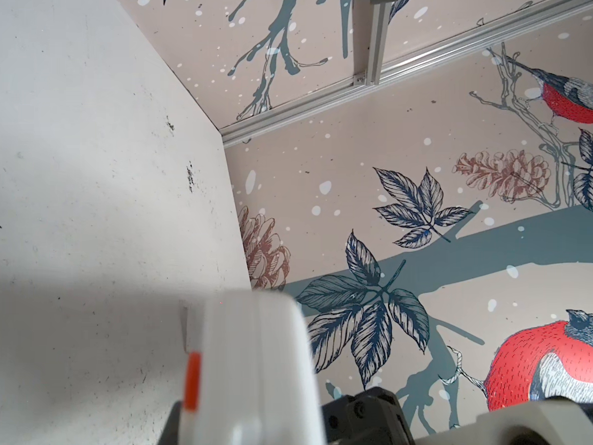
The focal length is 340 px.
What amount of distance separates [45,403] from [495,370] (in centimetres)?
81.7

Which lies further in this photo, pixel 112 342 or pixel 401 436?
pixel 112 342

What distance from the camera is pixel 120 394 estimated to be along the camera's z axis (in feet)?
0.90

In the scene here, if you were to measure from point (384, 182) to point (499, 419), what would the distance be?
2.494 ft

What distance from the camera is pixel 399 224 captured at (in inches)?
33.78

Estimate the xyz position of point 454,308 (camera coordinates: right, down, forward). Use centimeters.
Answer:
(32.2, 17.2, 80.8)

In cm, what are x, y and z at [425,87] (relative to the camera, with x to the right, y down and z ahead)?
(30.3, -31.0, 91.8)

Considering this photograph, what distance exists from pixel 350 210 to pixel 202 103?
447mm

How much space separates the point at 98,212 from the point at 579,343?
2.886 ft

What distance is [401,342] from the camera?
811mm

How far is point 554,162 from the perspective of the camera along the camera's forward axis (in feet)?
2.74

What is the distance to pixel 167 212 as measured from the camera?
46.2cm

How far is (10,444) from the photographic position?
169 mm

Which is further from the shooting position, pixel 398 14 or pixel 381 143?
pixel 381 143

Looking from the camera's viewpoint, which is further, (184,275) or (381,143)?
(381,143)

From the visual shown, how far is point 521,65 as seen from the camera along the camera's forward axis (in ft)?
2.93

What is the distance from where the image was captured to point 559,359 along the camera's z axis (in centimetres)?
76.8
